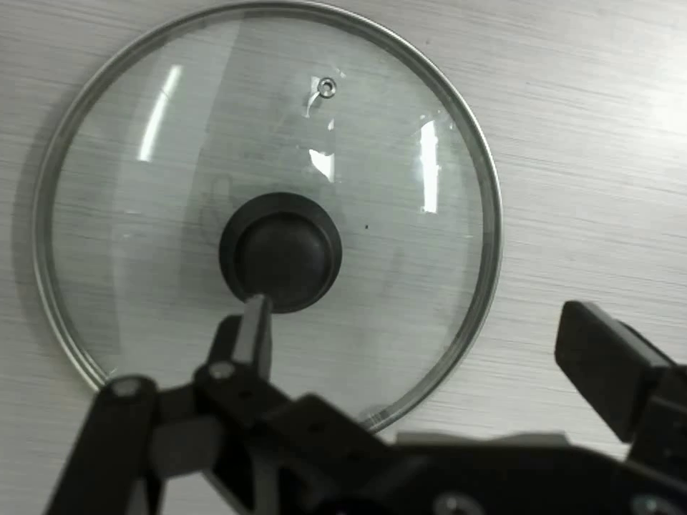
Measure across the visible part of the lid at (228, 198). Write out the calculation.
Actual size ≈ 24.8 cm
Edges: (41, 169), (500, 240)
Size in pixels = √((500 - 41)² + (240 - 169)²) = 464 px
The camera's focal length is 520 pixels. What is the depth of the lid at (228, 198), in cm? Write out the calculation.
Distance = focal length · actual size / size in pixels = 520 · 24.8 / 464 = 27.8 cm
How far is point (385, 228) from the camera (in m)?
0.290
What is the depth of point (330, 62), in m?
0.274
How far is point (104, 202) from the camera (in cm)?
27.7
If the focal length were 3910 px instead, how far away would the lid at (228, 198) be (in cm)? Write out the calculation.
Distance = focal length · actual size / size in pixels = 3910 · 24.8 / 464 = 209.0 cm
